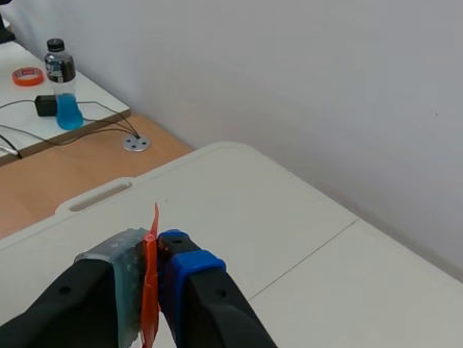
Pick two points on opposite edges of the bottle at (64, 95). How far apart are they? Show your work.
Real size ~ 22.8 cm
Edges: (55, 39), (71, 129)
Size in pixels = sqrt((71 - 55)**2 + (129 - 39)**2) = 91 px
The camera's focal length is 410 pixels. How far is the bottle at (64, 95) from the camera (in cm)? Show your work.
Distance from the camera = focal length * real size / size in pixels = 410 * 22.8 / 91 = 102.7 cm
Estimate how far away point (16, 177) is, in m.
0.96
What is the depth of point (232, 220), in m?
0.58
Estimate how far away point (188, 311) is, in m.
0.10
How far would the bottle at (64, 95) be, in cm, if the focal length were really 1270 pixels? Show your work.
Distance from the camera = focal length * real size / size in pixels = 1270 * 22.8 / 91 = 318.2 cm
